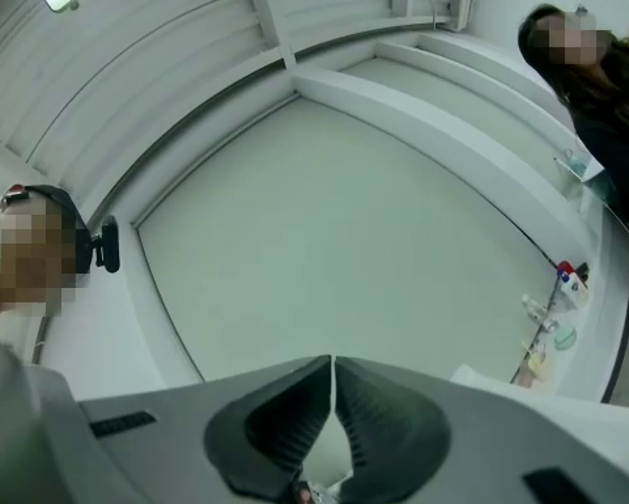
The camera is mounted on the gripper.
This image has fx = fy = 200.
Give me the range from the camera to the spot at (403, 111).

83.0 centimeters.

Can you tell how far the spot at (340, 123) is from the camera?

112.2 centimeters.

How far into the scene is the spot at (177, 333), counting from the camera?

80.0 centimeters.

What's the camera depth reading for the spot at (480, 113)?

93.4 centimeters.

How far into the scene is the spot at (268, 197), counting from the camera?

97.9 centimeters.

